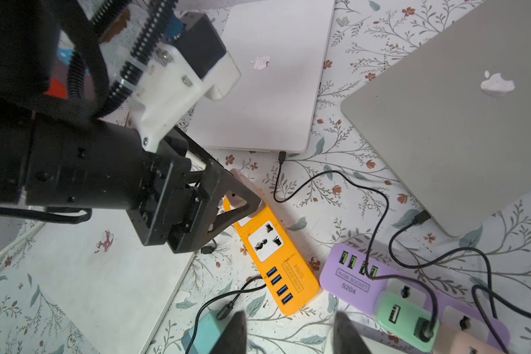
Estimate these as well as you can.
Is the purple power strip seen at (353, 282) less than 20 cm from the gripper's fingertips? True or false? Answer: true
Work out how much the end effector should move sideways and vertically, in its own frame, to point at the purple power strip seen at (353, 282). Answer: right 6.4 cm / down 8.5 cm
